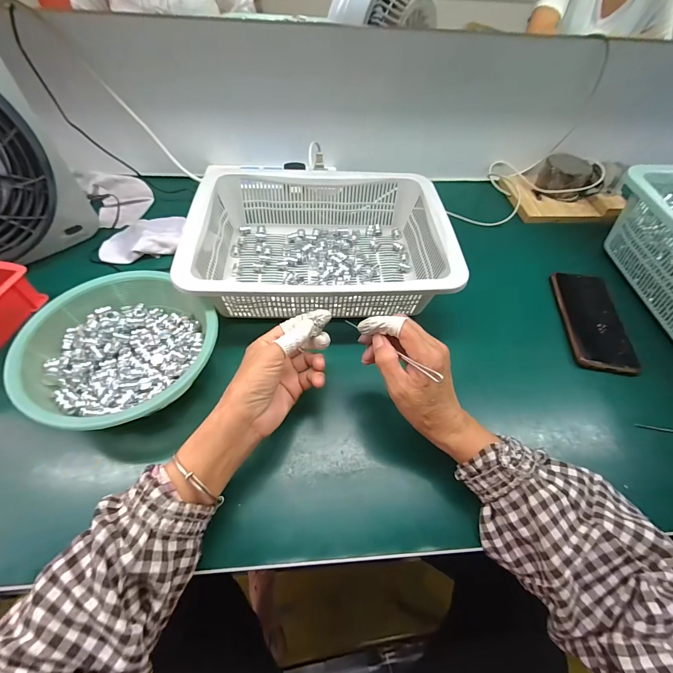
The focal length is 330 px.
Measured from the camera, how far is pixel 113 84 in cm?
51.5

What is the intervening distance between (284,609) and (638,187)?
3.694 feet

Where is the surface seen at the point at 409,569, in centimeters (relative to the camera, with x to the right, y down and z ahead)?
(22.2, 70.5, 98.4)

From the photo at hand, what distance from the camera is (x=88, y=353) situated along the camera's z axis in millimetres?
360

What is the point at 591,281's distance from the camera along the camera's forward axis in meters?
0.547

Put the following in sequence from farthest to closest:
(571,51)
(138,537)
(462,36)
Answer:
(462,36), (571,51), (138,537)

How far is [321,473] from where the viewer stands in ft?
1.053

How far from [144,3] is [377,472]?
1.318m

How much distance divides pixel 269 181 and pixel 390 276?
9.30 inches

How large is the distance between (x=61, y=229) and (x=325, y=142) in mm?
548

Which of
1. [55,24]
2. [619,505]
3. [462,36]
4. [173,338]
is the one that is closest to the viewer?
[619,505]

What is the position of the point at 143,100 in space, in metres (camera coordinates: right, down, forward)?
(-0.328, -0.402, 0.553)

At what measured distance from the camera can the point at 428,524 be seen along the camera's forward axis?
31.1 centimetres

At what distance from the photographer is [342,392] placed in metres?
0.428

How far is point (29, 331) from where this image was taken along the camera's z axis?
0.330 metres

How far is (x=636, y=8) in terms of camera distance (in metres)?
1.072

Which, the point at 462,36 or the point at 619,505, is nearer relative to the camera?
the point at 619,505

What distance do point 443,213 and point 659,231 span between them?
11.72 inches

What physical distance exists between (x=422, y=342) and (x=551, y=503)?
163mm

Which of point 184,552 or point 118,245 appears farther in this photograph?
point 118,245

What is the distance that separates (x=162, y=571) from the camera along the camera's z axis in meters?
0.226

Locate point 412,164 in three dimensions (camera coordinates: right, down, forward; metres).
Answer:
(0.178, -0.404, 0.762)

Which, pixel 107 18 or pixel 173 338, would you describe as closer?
pixel 173 338
